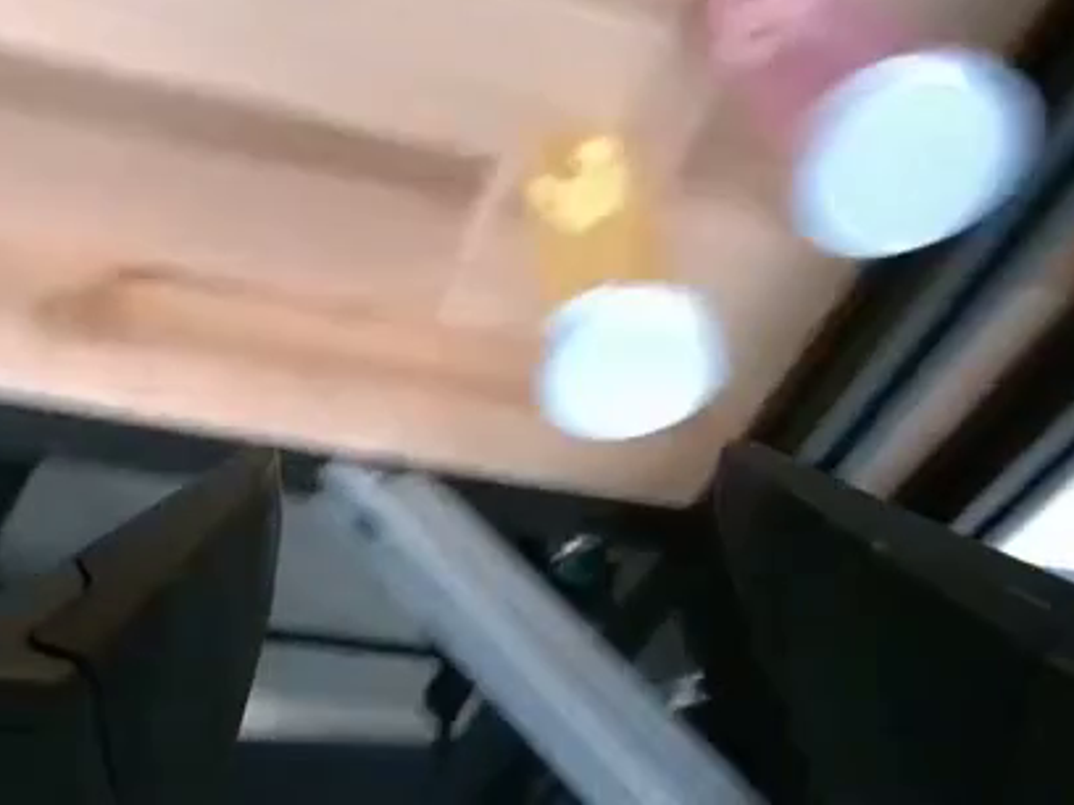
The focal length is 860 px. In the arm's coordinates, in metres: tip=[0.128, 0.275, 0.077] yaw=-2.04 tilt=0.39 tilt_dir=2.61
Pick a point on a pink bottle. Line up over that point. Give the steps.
Pink bottle: at (906, 119)
Spot straight below the gripper: (495, 139)
Offset right in the picture ≈ 0.046 m
Offset up in the picture ≈ 0.037 m
Picture right, in the arm's axes = (cos(yaw), sin(yaw)) = (cos(-2.04), sin(-2.04)) = (-0.452, -0.892)
Picture up, in the arm's axes = (-sin(yaw), cos(yaw)) = (0.892, -0.452)
Move = offset right · picture right + offset up · picture up = 0.046 · (-0.452, -0.892) + 0.037 · (0.892, -0.452) = (0.012, -0.058) m
Target = tip + move = (0.128, 0.275) + (0.012, -0.058) = (0.140, 0.217) m
Distance to move = √(0.012² + (-0.058)²) = 0.059 m
Lined up already (within 0.02 m)? 0.059 ≥ 0.02, so no
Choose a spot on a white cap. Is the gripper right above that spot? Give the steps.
White cap: at (633, 353)
Spot straight below the gripper: (495, 139)
Offset right in the picture ≈ 0.019 m
Offset up in the picture ≈ 0.001 m
Picture right, in the arm's axes = (cos(yaw), sin(yaw)) = (cos(-2.04), sin(-2.04)) = (-0.452, -0.892)
Picture up, in the arm's axes = (-sin(yaw), cos(yaw)) = (0.892, -0.452)
Move = offset right · picture right + offset up · picture up = 0.019 · (-0.452, -0.892) + 0.001 · (0.892, -0.452) = (-0.008, -0.017) m
Target = tip + move = (0.128, 0.275) + (-0.008, -0.017) = (0.120, 0.258) m
Distance to move = √((-0.008)² + (-0.017)²) = 0.019 m
Lined up (within 0.02 m)? 0.019 < 0.02, so yes
